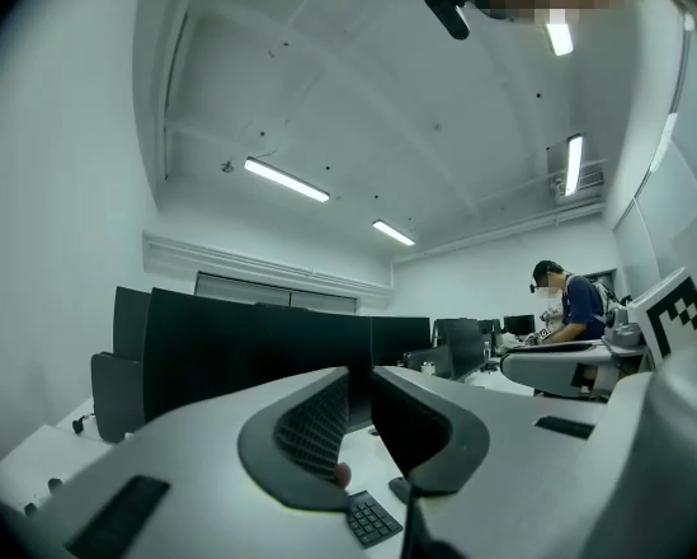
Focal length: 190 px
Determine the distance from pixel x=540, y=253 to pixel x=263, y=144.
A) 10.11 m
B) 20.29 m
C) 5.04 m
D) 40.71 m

C) 5.04 m

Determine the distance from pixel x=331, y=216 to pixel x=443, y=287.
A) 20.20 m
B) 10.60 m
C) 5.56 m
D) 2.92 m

D) 2.92 m

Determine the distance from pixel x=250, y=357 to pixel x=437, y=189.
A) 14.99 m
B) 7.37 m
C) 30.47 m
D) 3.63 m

D) 3.63 m

